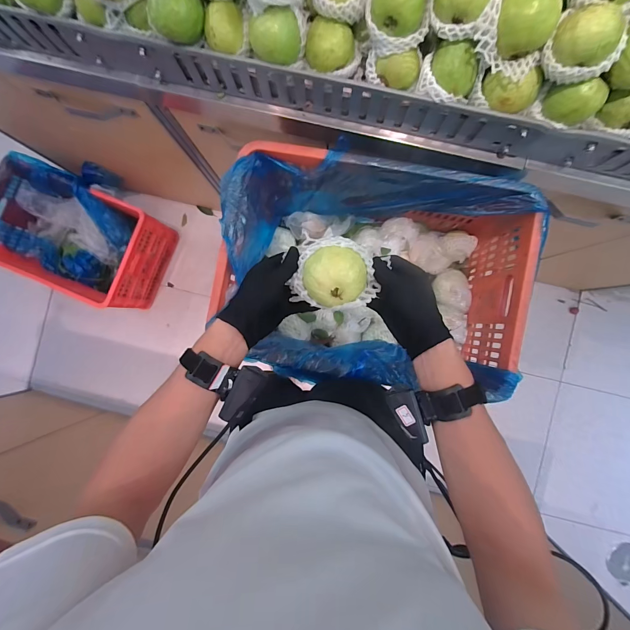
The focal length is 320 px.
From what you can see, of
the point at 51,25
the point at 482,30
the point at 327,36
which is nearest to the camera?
the point at 482,30

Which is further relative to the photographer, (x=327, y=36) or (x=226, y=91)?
(x=226, y=91)

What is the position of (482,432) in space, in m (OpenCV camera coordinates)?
(0.189, 0.133, 0.358)

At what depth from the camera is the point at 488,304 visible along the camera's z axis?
0.699 metres

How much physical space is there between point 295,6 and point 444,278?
0.620 m

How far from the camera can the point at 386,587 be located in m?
0.223

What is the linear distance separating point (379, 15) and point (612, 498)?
182.4cm

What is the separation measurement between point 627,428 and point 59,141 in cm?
239.6

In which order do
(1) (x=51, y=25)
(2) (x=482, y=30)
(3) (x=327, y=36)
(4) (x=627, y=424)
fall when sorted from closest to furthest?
(2) (x=482, y=30)
(3) (x=327, y=36)
(1) (x=51, y=25)
(4) (x=627, y=424)

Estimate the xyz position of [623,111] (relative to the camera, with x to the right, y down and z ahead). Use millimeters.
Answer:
(480, -318, 494)

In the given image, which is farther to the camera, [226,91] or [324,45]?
[226,91]

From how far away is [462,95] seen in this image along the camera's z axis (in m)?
0.533

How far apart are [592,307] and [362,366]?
4.185 feet

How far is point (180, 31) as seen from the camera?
0.515m

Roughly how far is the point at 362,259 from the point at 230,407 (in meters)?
0.243

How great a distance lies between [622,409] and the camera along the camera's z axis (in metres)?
1.298

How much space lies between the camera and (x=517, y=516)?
1.063 ft

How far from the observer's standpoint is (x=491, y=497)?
333 millimetres

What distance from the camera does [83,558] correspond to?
0.247 metres

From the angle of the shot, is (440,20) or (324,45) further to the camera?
(324,45)

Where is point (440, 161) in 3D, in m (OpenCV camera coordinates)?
(0.293, -0.357, 0.739)

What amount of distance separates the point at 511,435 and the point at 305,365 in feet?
4.116

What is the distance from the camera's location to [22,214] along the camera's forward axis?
131.1 centimetres
